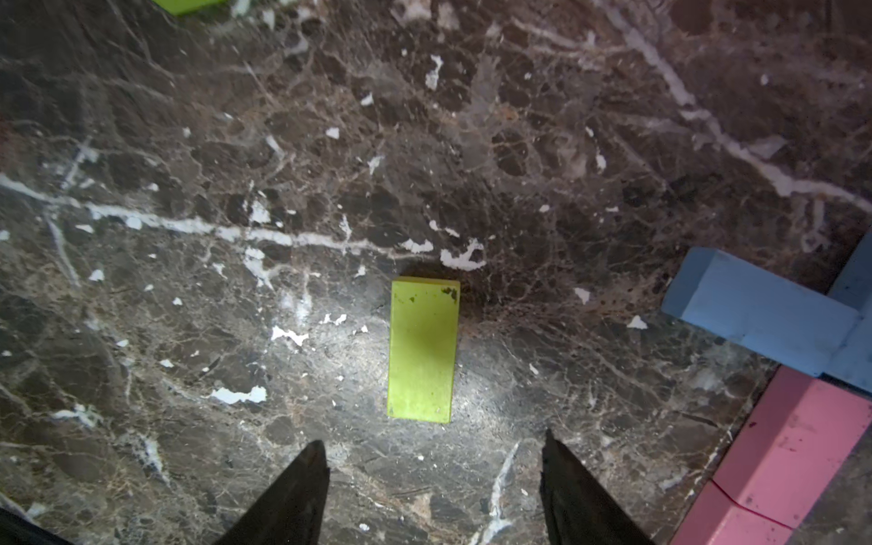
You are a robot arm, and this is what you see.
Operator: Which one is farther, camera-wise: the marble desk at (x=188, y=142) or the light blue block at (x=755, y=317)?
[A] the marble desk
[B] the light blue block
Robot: A
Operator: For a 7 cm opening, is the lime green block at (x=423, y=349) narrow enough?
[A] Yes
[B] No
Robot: A
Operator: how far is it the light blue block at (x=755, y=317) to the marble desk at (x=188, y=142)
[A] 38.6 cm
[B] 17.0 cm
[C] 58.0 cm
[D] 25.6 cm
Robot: D
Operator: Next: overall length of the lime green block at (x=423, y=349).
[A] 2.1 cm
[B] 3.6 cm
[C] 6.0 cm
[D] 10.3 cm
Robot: C
